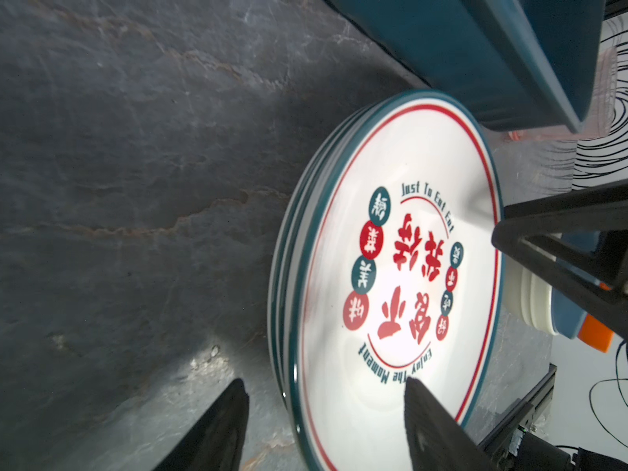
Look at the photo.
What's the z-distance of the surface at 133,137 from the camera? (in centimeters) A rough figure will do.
~9 cm
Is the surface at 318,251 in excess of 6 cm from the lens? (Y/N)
Y
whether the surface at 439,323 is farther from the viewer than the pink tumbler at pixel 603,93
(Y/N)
N
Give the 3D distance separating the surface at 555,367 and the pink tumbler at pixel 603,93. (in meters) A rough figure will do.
~0.59 m
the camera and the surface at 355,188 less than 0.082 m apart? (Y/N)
N
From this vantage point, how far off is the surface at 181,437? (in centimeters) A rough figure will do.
~11 cm
